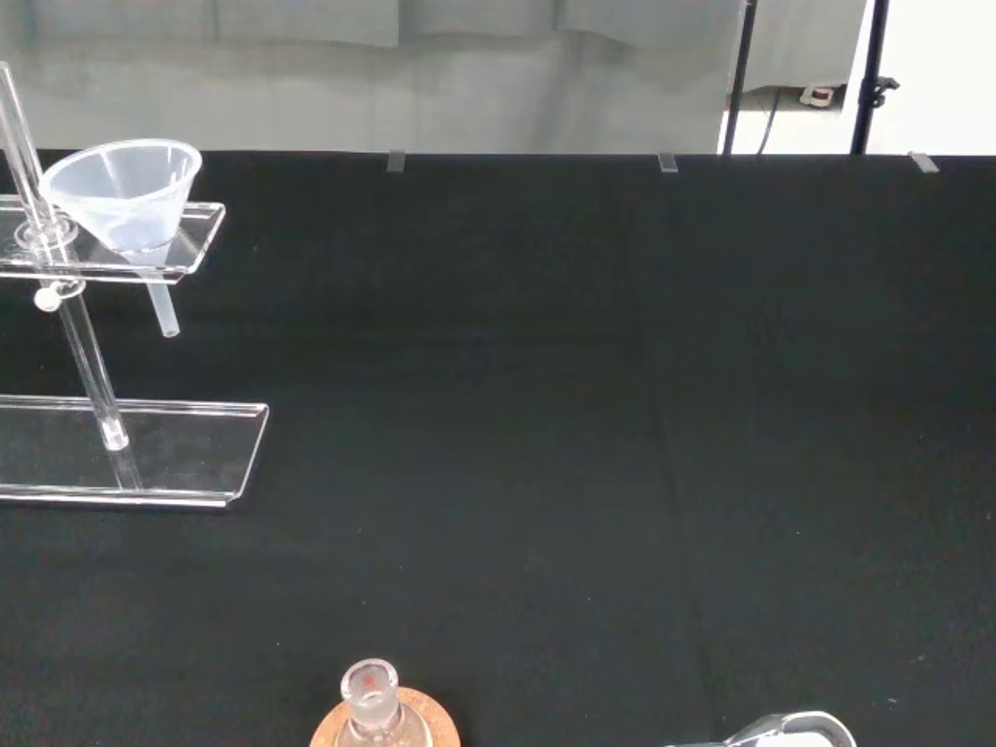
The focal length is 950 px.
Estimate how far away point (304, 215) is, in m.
0.958
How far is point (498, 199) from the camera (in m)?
0.992
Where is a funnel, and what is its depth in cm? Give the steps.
Pixel: (125, 187)
Opposite edges: (55, 166), (183, 211)
Size in the image = √((183 − 55)² + (211 − 166)²) = 136 px
Actual size ≈ 7.4 cm
Distance from the camera = focal length × actual size / size in the image = 950 × 7.4 / 136 = 51.7 cm
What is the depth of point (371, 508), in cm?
65.5
